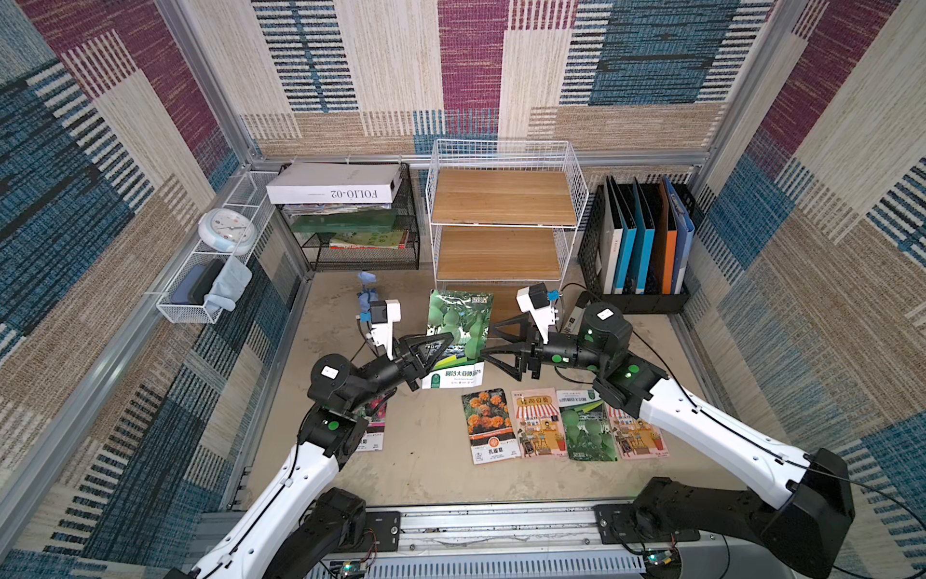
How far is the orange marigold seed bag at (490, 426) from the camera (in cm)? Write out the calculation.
Endpoints: (467, 431), (513, 421)
True span: about 11.5 cm
Span in pixels = sqrt((513 - 467)^2 + (431 - 421)^2) = 47 px
Focal length: about 370 px
Depth = focal length * true span / span in pixels = 370 * 11.5 / 47 = 90.5 cm
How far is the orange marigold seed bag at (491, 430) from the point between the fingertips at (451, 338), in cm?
35.8
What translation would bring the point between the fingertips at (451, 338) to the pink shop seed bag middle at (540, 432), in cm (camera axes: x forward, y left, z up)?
24.4, -20.3, -25.0
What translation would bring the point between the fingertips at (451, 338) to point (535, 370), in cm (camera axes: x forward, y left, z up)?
-4.2, -13.8, -4.7
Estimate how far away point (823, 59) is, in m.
0.670
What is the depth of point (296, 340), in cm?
106.1
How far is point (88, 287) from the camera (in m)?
0.550
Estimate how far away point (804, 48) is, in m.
0.707
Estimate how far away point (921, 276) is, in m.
0.534
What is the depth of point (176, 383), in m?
0.715
